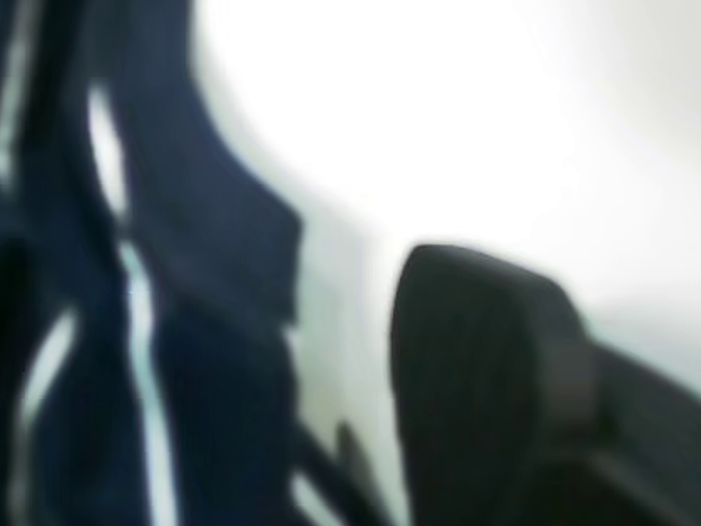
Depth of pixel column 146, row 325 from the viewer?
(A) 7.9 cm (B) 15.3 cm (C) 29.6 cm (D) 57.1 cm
(B)
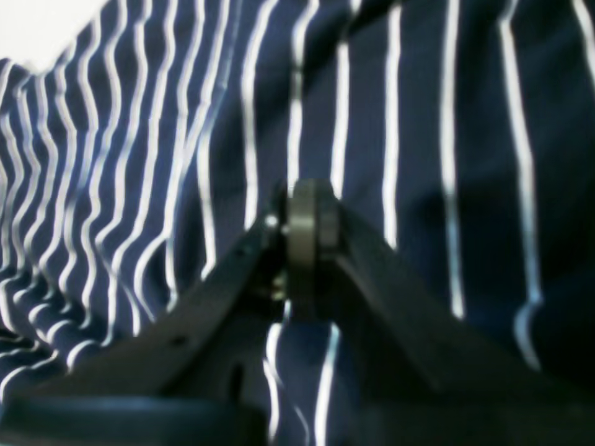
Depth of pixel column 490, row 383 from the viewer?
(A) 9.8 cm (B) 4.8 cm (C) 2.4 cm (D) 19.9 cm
(B)
